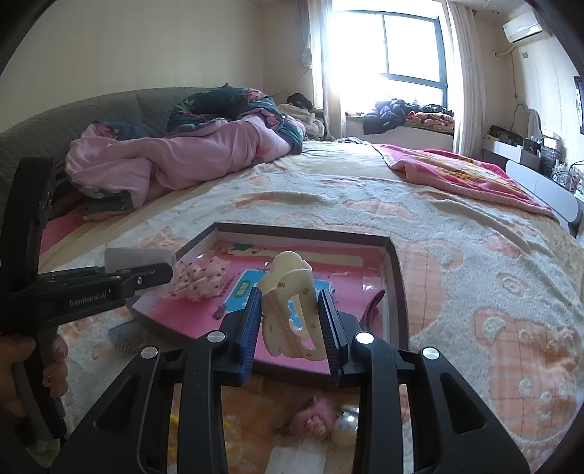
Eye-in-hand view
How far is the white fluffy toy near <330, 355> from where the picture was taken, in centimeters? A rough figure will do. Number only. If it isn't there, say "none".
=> none
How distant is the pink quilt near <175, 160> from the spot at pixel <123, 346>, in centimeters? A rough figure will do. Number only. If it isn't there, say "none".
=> 67
